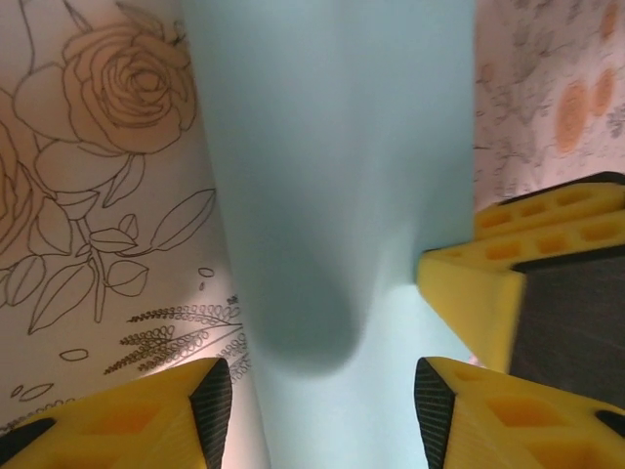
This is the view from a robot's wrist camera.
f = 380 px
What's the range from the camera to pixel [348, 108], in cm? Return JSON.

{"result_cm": 10.3}

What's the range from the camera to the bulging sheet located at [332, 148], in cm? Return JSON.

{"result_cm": 10.4}

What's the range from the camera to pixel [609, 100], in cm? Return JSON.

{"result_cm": 23.2}

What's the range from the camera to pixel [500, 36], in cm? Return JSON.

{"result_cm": 15.2}

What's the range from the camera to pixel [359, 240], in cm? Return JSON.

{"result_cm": 11.7}

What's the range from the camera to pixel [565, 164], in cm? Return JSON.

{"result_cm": 21.8}

